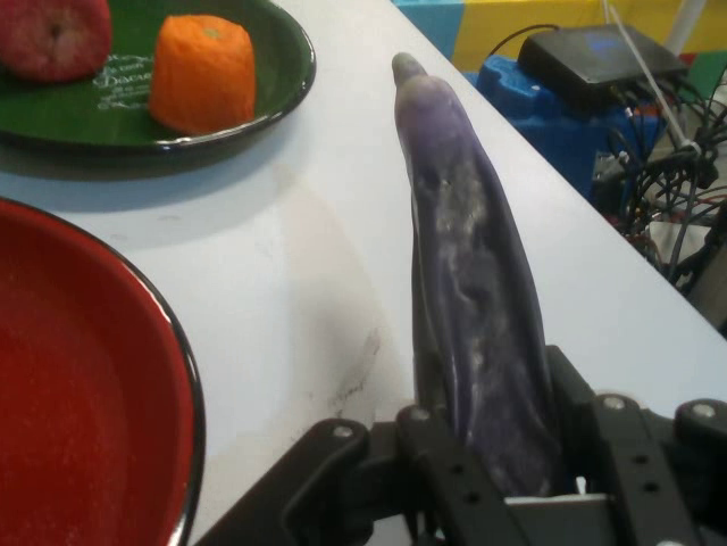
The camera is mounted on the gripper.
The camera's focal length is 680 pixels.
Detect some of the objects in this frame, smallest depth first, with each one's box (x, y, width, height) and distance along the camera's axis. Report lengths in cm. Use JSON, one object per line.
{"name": "red plate", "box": [0, 199, 204, 347], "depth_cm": 24.0}
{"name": "orange fruit", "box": [149, 15, 107, 120], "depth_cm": 35.7}
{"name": "red apple", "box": [0, 0, 112, 83], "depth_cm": 37.2}
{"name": "green plate", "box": [0, 0, 316, 155], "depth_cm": 38.1}
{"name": "blue plastic container", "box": [476, 56, 183, 143], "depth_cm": 98.9}

